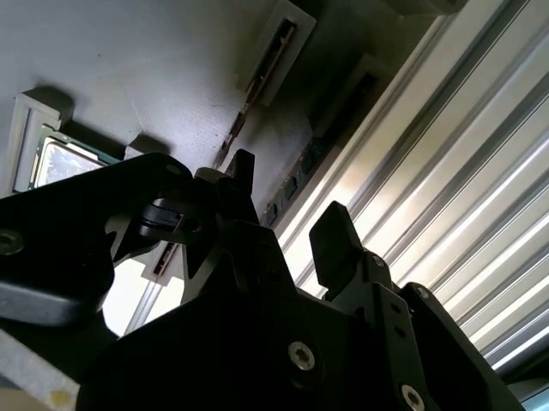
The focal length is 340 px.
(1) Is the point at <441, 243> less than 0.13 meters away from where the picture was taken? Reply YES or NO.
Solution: NO
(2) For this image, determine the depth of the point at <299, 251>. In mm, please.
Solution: 204 millimeters
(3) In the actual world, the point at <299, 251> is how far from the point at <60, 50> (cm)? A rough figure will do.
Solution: 15 centimeters
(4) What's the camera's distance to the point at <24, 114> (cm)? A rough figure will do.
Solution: 15 centimeters
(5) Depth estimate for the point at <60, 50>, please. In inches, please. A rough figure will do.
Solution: 6 inches
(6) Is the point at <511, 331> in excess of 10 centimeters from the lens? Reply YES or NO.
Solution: YES
